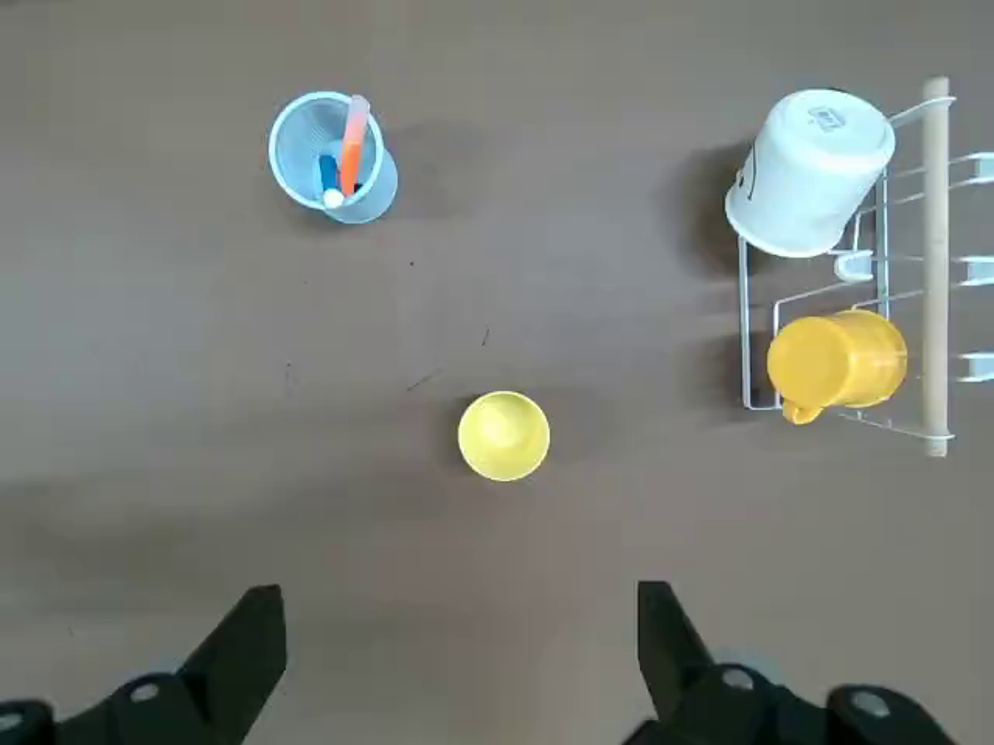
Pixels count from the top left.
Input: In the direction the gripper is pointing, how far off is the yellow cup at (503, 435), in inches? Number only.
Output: 15.7
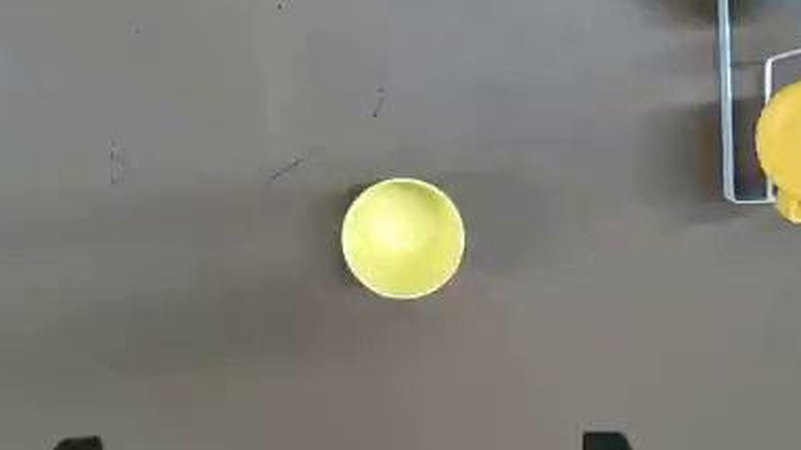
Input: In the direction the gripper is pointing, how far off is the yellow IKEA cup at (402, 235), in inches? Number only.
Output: 15.8
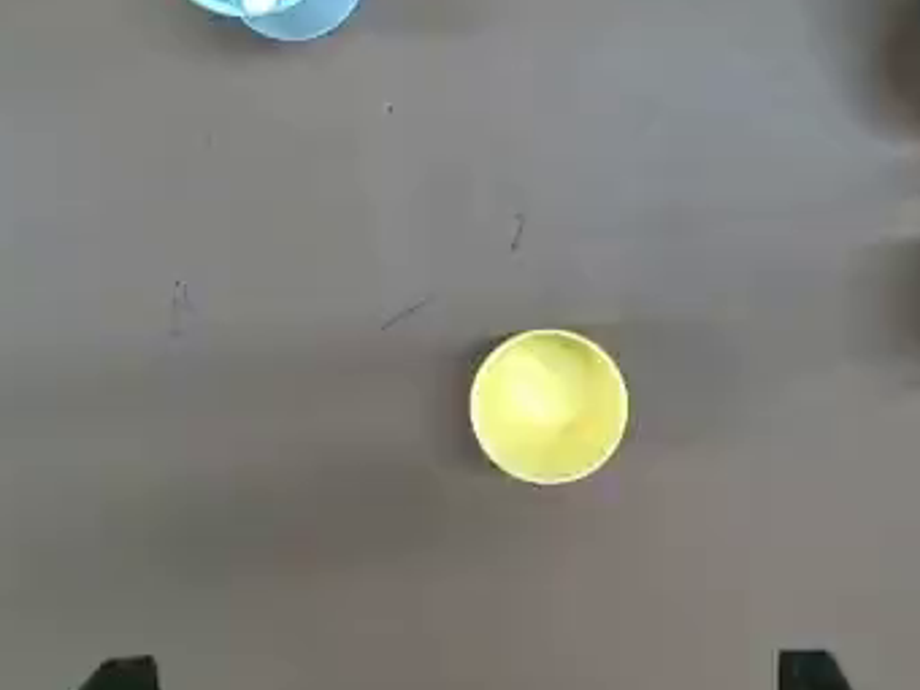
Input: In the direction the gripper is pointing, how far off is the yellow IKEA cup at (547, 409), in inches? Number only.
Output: 15.9
